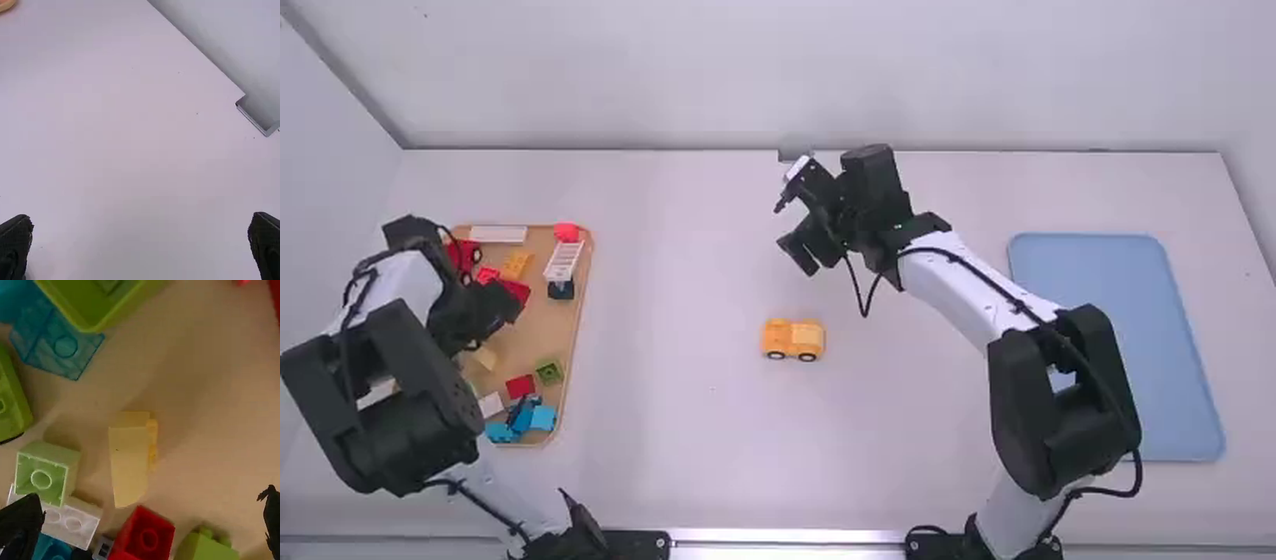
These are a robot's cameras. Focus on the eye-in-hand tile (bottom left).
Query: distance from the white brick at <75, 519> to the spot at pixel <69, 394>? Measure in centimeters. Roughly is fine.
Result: Looks like 9 centimeters.
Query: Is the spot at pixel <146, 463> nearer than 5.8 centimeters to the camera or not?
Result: No.
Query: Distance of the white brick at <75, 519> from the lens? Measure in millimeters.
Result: Approximately 158 millimeters.
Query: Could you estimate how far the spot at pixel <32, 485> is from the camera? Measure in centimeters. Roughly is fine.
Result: About 15 centimeters.
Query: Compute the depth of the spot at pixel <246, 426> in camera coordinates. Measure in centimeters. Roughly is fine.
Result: It's roughly 14 centimeters from the lens.
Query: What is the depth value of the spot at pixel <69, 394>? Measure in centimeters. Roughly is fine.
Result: Depth: 15 centimeters.
